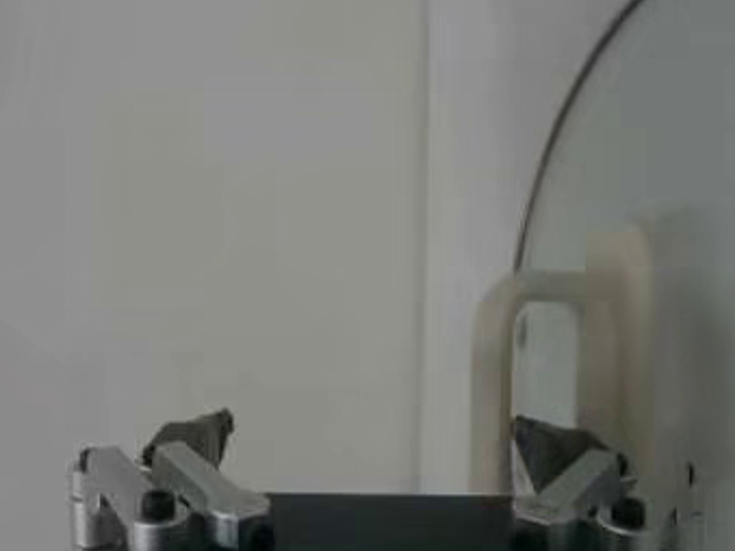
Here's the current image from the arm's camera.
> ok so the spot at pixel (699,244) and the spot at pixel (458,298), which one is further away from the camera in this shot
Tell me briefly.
The spot at pixel (458,298).
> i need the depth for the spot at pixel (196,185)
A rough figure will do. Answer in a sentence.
It's about 51 centimeters away.
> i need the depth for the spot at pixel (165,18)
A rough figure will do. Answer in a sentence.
The depth is 51 centimeters.
